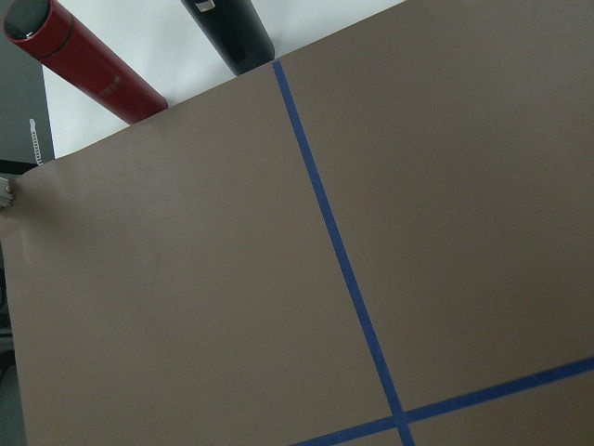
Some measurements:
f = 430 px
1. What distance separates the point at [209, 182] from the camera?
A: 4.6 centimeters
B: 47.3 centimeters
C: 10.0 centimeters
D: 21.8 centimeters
B
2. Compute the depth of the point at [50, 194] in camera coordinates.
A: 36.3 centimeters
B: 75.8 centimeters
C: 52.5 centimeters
C
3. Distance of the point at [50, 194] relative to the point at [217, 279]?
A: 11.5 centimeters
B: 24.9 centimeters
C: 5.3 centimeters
B
